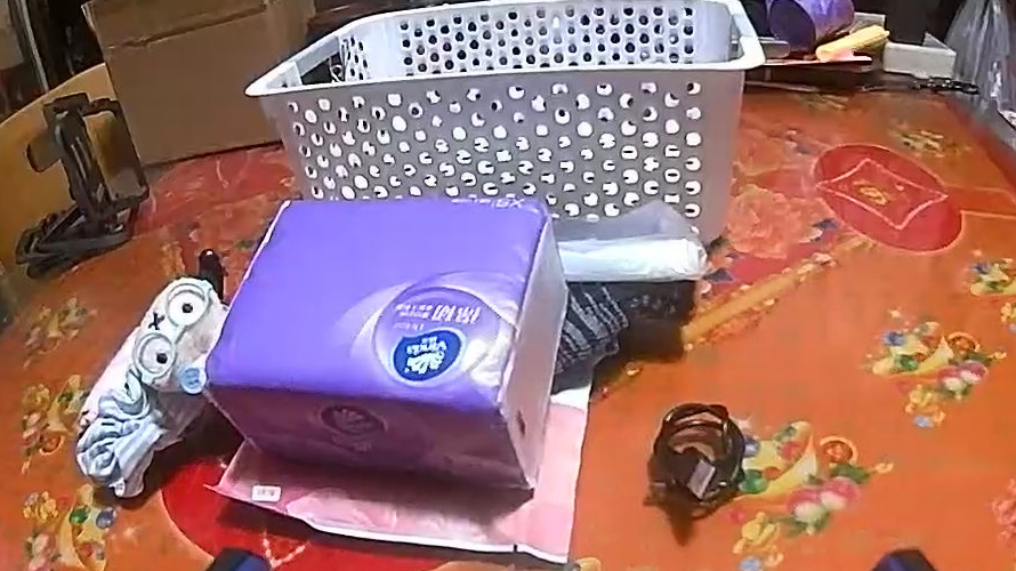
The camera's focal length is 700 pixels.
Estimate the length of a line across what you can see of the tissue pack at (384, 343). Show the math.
True size ≈ 10.7 cm
Edges: (370, 469), (402, 199)
Apparent size = sqrt((402 - 370)^2 + (469 - 199)^2) = 272 px
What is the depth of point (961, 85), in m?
0.662
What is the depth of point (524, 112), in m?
0.357
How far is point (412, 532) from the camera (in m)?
0.260
